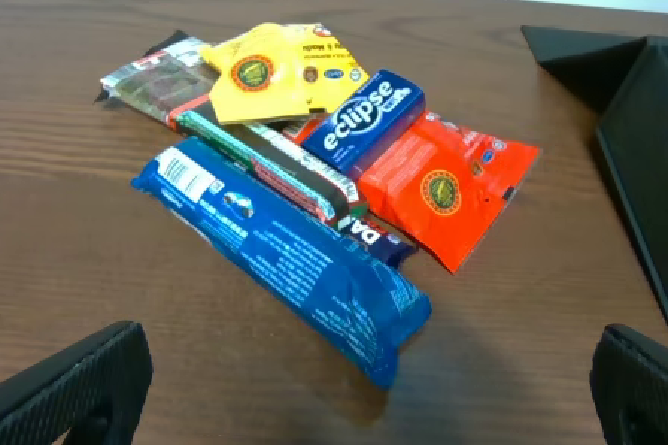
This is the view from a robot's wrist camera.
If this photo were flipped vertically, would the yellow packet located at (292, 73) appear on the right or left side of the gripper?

Left

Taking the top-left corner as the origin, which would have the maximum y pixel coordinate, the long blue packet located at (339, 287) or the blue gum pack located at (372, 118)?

The long blue packet

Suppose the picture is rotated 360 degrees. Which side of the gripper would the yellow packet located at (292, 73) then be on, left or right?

Left

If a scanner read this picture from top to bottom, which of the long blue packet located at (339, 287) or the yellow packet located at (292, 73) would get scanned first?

The yellow packet

